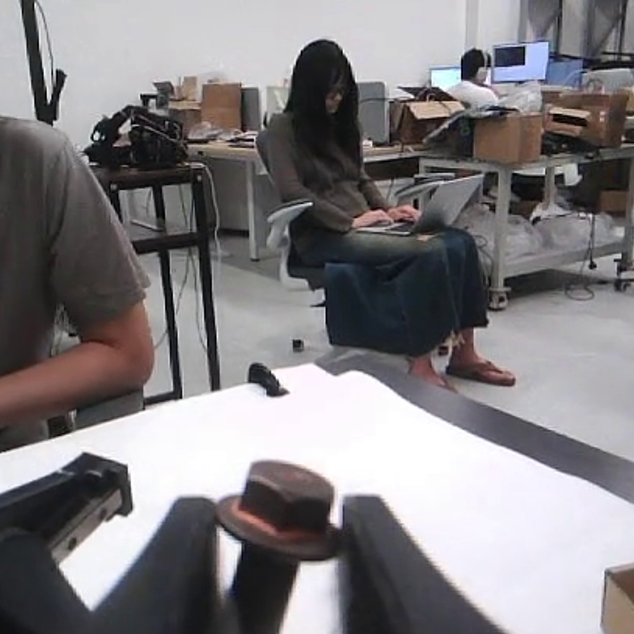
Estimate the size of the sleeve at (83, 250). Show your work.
Real size ≈ 15.1 cm
Opposite edges: (47, 179), (116, 316)
Size in pixels = √((116 − 47)² + (316 − 179)²) = 153 px
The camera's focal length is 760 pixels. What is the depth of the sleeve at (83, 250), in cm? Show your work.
Depth = focal length × real size ÷ size in pixels = 760 × 15.1 ÷ 153 = 75.0 cm
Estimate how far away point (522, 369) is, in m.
2.911
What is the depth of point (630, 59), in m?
4.762
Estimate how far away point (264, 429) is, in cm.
73.6
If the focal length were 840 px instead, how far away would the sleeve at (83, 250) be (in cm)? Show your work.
Depth = focal length × real size ÷ size in pixels = 840 × 15.1 ÷ 153 = 82.9 cm
